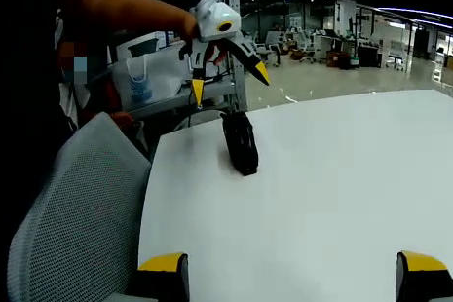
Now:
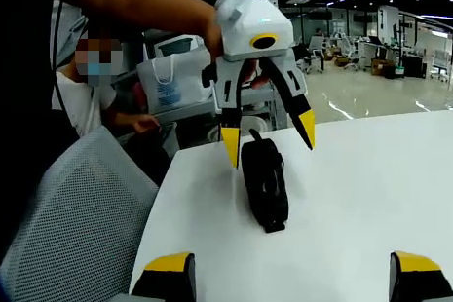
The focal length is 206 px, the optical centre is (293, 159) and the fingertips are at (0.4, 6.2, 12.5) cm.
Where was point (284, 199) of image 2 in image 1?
[255, 151]
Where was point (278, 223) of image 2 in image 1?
[251, 169]
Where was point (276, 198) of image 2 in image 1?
[250, 149]
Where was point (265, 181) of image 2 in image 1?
[241, 136]
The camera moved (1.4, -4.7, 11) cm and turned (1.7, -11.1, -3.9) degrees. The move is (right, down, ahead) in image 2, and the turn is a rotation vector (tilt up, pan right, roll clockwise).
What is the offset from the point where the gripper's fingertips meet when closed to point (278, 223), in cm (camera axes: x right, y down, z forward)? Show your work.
Match in image 1: (251, 169)
Lens distortion: small
Corrected for the turn = (251, 169) rotated by (-1.7, 11.1, 3.9) degrees = (291, 173)
Disparity in y = 173 - 223 = -50 px
Pixels from centre = 173 - 159 = 14 px
Depth = (focal length × move down - pixels from centre × move ahead) / disparity = (206 × (-4.7) - 14 × 11) / (-50) = (-968.2 - 154) / (-50) = -1122.2 / (-50) = 22.4 cm
Right of the camera ≈ -1.8 cm
Down from the camera ≈ 7.2 cm
From the fingertips = (right, down, depth) - fingertips = (-1.8, 7.2, 22.4) - (0.4, 6.2, 12.5) = (-2.2, 1.0, 9.9) cm
Is that point where the fingertips would close? no
